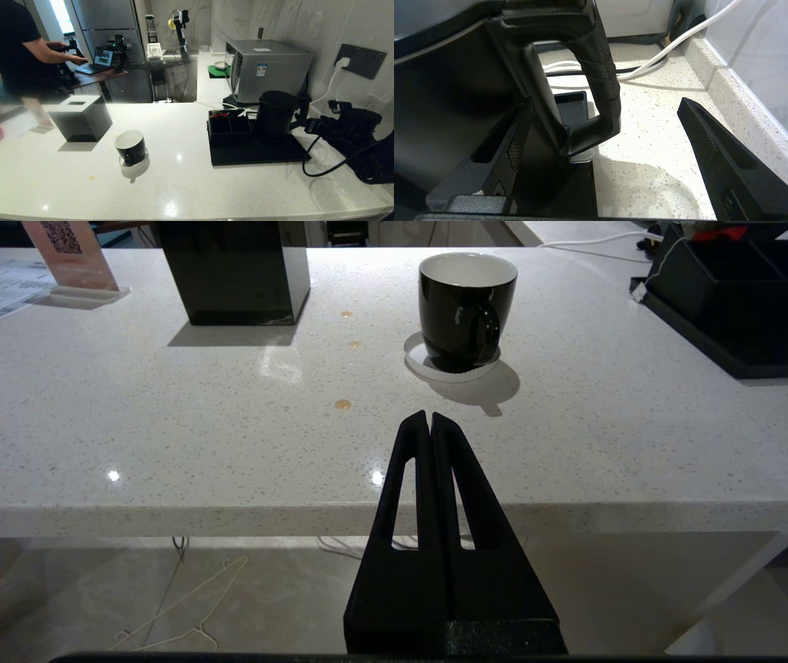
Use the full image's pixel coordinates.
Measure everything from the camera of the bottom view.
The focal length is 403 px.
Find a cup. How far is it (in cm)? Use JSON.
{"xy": [466, 306], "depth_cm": 34.6}
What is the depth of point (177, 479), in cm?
31.0
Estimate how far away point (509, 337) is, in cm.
47.2
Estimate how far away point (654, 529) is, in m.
0.303
